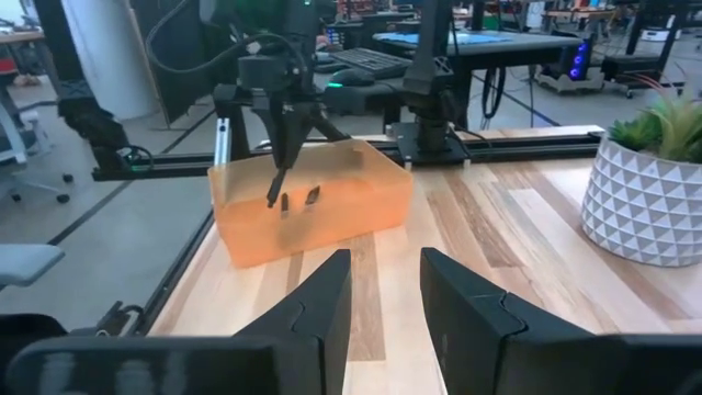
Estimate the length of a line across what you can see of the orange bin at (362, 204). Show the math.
Real span ≈ 24.9 cm
Opposite edges: (215, 221), (405, 170)
Span in the image = √((405 - 215)² + (221 - 170)²) = 197 px
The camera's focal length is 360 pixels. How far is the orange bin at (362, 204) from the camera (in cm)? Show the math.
Depth = focal length · real span / span in the image = 360 · 24.9 / 197 = 45.5 cm
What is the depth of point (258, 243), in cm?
41.4
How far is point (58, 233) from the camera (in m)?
2.137
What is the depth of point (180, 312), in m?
0.368
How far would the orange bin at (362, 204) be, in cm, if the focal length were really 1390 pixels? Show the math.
Depth = focal length · real span / span in the image = 1390 · 24.9 / 197 = 175.7 cm
